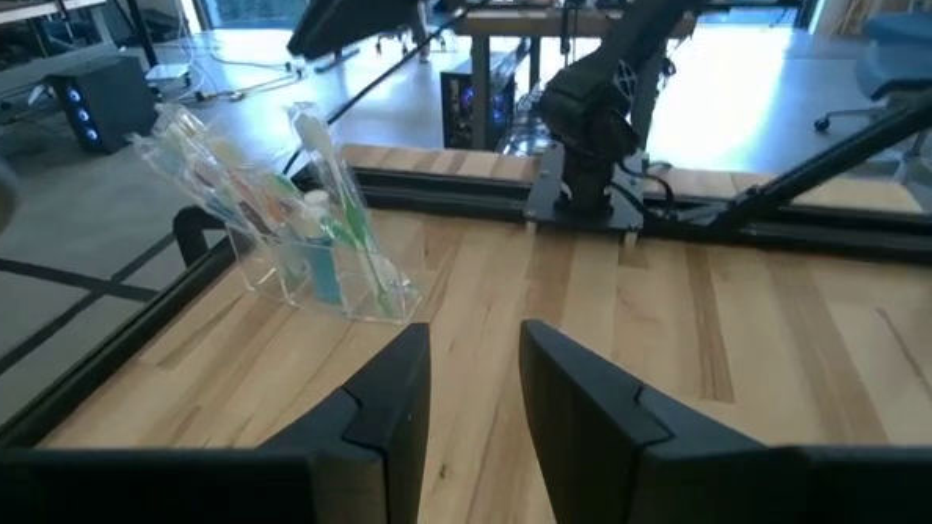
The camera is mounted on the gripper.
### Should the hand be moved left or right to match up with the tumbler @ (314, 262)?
left

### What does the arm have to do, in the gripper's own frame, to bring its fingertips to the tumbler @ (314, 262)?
left by 0.121 m, then down by 0.119 m, then forward by 0.338 m

